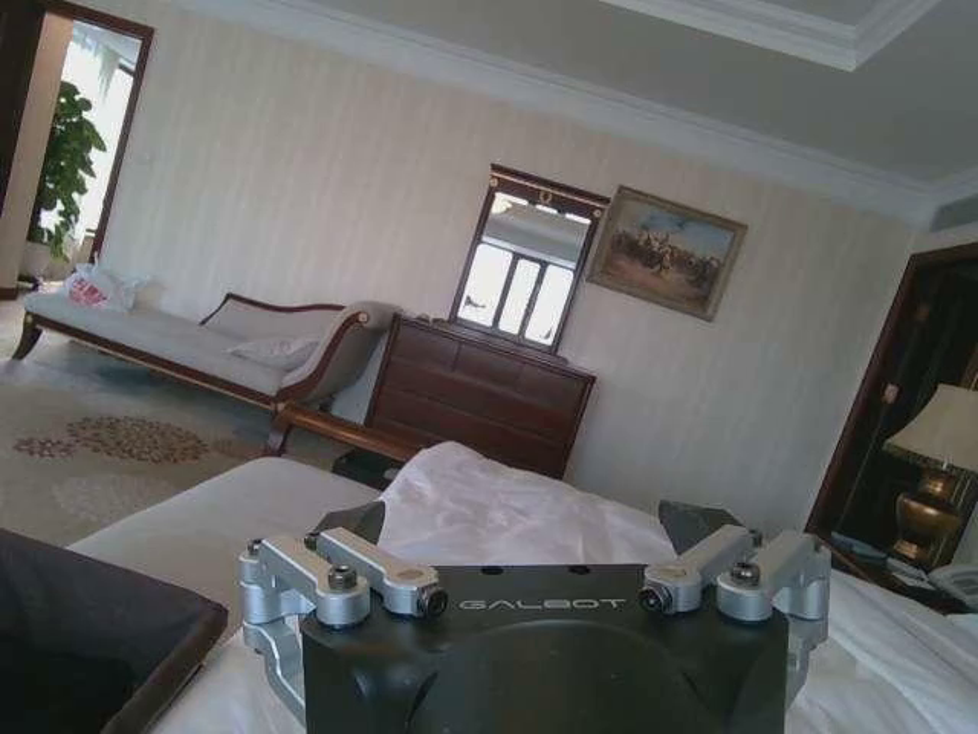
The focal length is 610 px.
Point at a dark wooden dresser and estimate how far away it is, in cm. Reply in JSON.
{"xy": [466, 389], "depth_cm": 323.9}
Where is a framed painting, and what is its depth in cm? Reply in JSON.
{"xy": [667, 253], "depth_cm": 352.2}
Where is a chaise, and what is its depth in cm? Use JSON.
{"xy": [178, 347], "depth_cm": 309.0}
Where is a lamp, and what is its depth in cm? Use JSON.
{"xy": [939, 442], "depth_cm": 222.0}
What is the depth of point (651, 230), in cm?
351.9
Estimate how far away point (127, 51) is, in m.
3.765
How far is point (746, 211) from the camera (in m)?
3.469
